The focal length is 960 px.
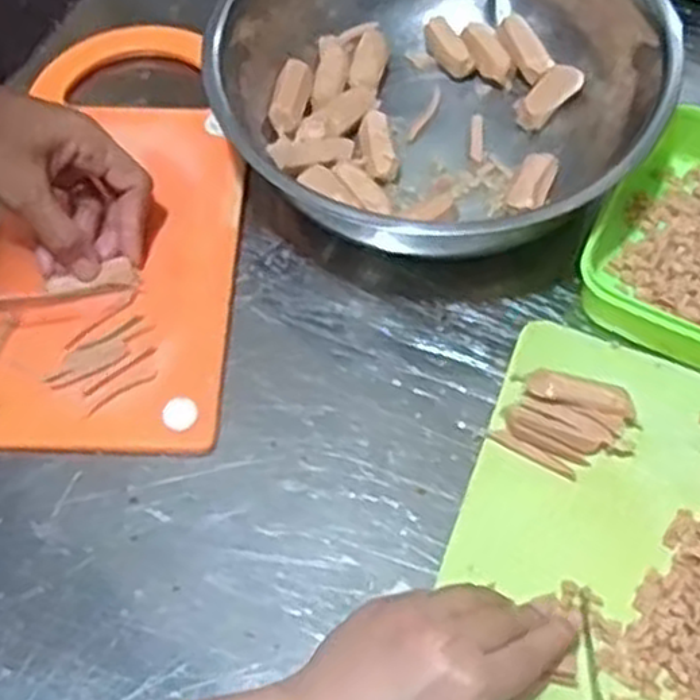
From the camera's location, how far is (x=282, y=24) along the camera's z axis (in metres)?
0.601

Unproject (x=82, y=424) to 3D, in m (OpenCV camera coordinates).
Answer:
(-0.140, 0.039, 0.510)

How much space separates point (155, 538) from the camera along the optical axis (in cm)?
48.3

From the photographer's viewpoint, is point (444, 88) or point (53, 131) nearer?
point (53, 131)

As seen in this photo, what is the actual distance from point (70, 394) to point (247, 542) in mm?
125

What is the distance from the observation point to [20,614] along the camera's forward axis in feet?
1.529

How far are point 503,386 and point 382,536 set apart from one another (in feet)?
0.342

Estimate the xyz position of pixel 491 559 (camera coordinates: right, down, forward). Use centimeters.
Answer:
(7.0, 10.3, 47.4)

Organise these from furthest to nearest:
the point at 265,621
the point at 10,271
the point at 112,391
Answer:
1. the point at 10,271
2. the point at 112,391
3. the point at 265,621

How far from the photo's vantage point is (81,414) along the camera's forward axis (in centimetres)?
51.1

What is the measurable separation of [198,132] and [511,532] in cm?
30.7

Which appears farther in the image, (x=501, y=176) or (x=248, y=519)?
(x=501, y=176)

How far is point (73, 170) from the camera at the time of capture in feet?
1.742

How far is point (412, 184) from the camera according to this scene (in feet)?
1.929

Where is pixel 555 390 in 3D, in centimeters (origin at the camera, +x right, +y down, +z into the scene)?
(10.7, 2.1, 49.9)

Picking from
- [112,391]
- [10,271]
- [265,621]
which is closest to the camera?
[265,621]

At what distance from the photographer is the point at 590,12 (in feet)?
1.951

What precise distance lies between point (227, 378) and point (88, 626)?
143 mm

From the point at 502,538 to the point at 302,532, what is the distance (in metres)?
0.100

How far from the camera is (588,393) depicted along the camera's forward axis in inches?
19.50

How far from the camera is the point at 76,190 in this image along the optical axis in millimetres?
546

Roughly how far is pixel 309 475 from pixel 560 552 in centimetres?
13.2

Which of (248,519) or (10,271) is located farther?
(10,271)
